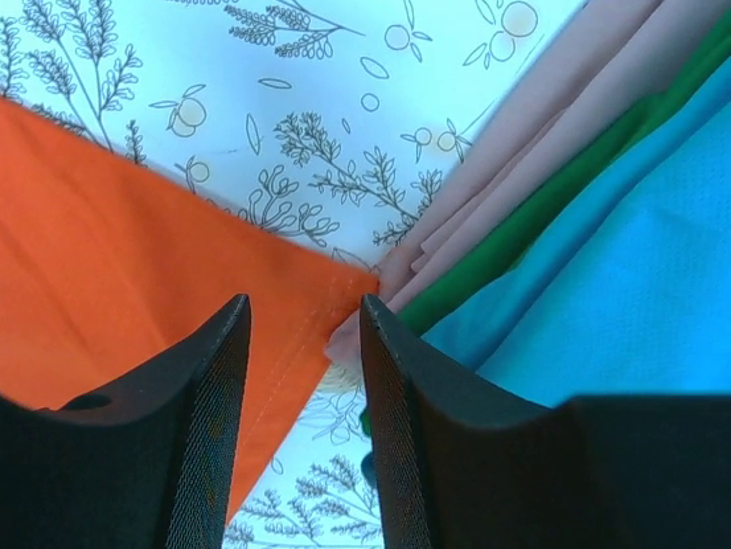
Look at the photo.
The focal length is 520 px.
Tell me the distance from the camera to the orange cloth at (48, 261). Roughly 18.6 centimetres.
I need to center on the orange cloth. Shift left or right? Left.
